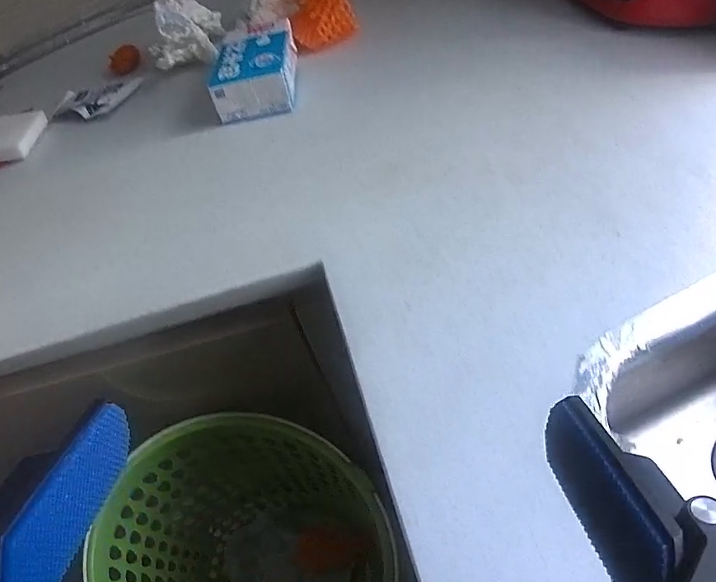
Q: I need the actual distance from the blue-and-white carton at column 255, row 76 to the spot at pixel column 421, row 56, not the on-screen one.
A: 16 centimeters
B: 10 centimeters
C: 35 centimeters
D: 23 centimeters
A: A
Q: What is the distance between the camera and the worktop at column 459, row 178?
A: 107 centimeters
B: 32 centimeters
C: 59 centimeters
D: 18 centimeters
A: B
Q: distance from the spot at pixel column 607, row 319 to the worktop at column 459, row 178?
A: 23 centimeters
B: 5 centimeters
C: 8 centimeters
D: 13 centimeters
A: D
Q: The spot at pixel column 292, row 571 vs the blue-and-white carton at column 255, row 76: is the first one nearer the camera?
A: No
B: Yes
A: A
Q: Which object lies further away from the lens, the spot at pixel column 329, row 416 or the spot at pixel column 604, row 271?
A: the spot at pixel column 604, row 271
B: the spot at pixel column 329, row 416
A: B
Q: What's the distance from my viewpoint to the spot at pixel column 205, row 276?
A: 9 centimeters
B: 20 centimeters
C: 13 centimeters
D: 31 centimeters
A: D
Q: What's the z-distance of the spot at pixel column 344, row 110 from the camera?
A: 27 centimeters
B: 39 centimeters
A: B
